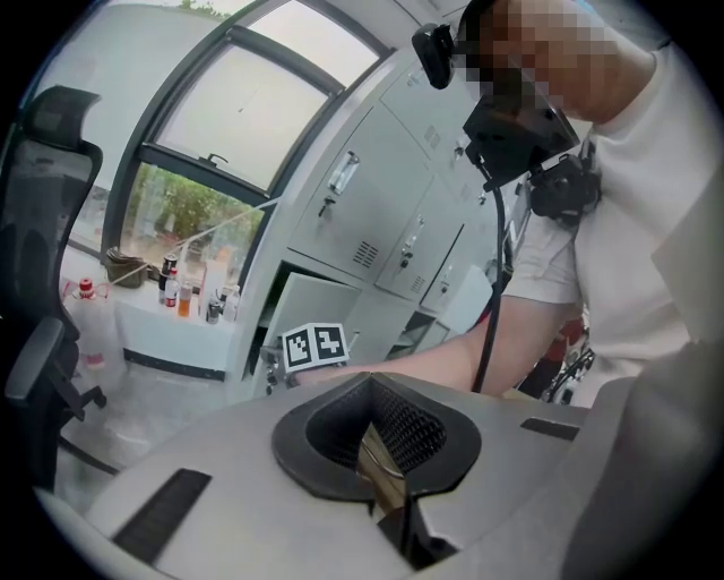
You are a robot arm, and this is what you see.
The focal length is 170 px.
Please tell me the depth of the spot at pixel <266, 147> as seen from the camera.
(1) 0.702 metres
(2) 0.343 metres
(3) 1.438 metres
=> 1
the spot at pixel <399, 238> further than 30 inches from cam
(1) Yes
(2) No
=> 2
